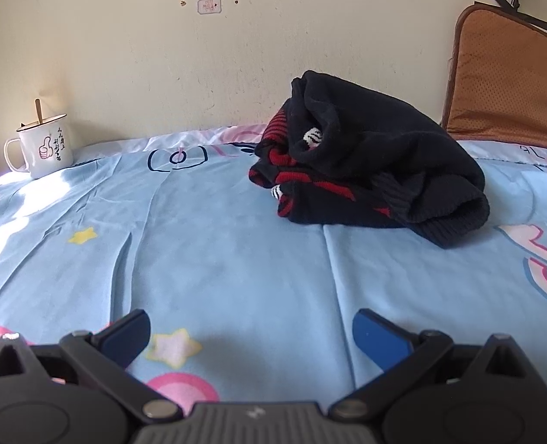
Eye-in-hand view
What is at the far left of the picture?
It is a white mug with a handle and dark markings.
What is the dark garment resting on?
The dark garment is on a light blue patterned cloth.
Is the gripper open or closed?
It is open.
Between the white mug at column 42, row 150 and the dark sweater at column 369, row 174, how far is it? Report lengths in inches. Round it.
18 inches.
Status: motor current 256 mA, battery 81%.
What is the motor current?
The motor current is 256 mA.
